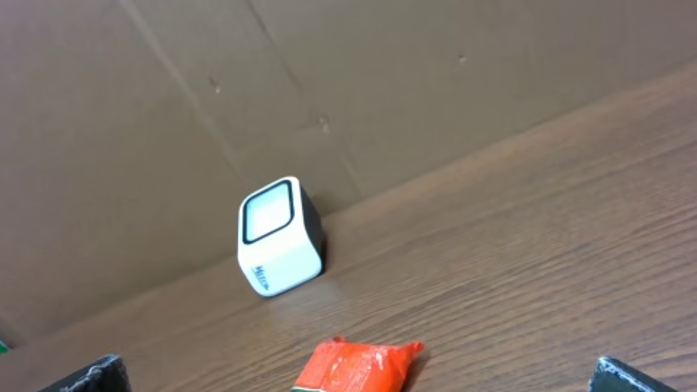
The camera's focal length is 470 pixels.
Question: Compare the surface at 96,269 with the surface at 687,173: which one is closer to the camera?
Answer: The surface at 687,173, by the look of it.

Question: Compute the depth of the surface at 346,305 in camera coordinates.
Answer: The depth is 467 millimetres.

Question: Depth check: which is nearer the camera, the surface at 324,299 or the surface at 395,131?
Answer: The closer one is the surface at 324,299.

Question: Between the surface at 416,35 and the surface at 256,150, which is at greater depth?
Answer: The more distant is the surface at 256,150.

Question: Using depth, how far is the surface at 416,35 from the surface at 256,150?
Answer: Approximately 265 millimetres.

